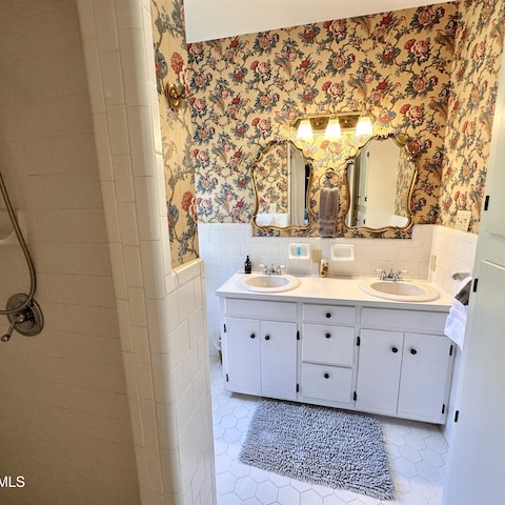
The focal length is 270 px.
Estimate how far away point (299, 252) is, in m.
2.240
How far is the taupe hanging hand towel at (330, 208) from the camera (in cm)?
213.1
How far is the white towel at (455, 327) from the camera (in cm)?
138.5
